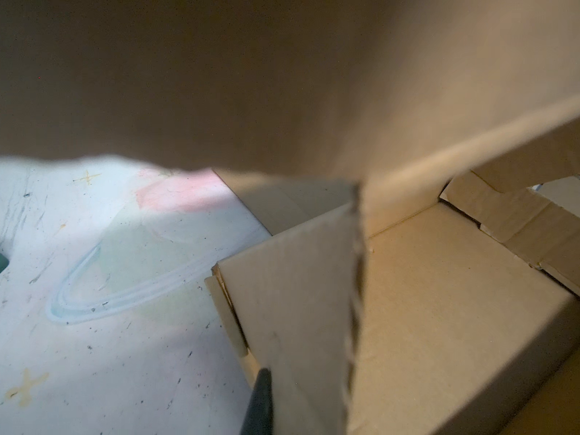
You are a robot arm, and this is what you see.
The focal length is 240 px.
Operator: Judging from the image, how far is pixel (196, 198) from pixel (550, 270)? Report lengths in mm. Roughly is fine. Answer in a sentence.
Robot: The segment joining pixel (196, 198) and pixel (550, 270) has a length of 368 mm.
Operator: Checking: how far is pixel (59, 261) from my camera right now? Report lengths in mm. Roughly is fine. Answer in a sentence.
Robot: Pixel (59, 261) sits 210 mm from the camera.
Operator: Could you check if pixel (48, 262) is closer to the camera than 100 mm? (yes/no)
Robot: No
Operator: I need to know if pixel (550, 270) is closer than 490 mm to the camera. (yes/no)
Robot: Yes
